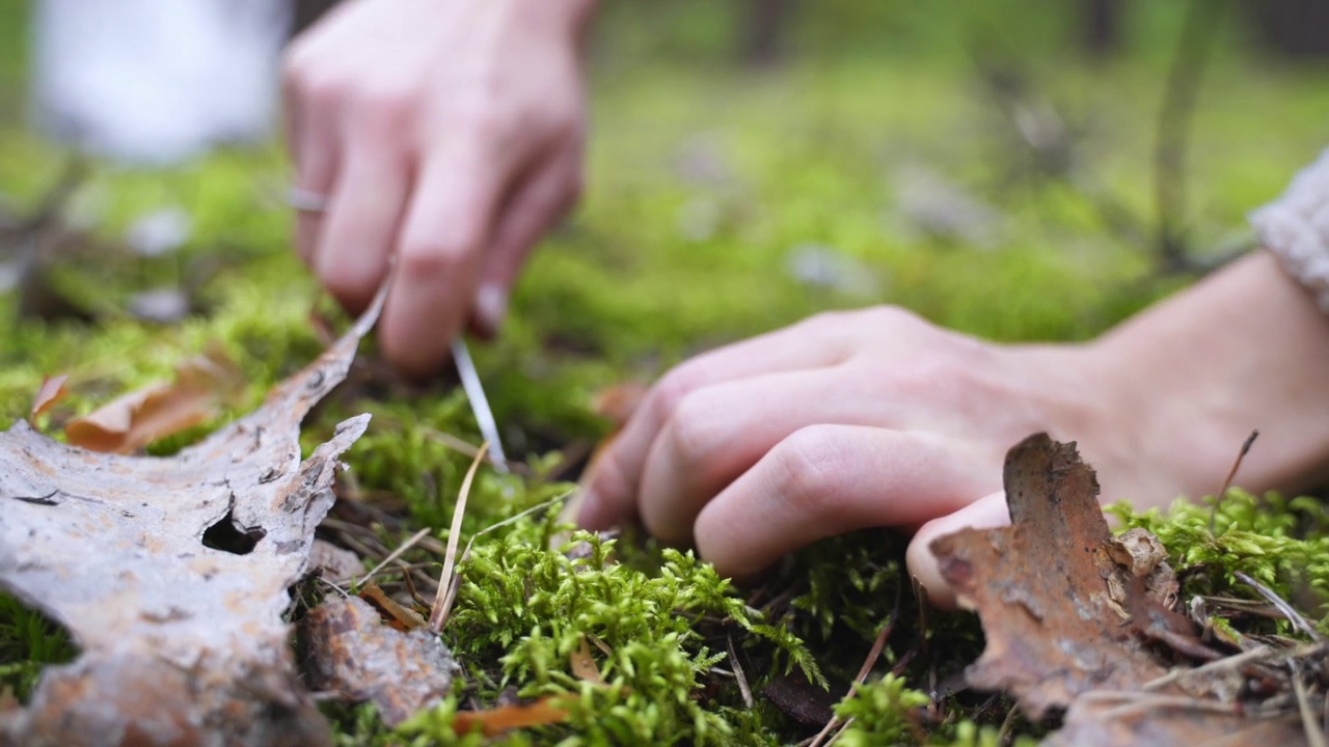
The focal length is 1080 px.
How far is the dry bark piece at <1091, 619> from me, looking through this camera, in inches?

Around 9.1 in.

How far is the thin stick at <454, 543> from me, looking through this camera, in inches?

Around 11.0 in.

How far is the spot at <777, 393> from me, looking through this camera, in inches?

Around 11.6 in.

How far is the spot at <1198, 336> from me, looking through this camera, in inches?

Around 14.7 in.

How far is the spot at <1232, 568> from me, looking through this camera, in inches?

Around 10.3 in.

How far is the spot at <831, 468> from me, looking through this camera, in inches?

Around 10.4 in.

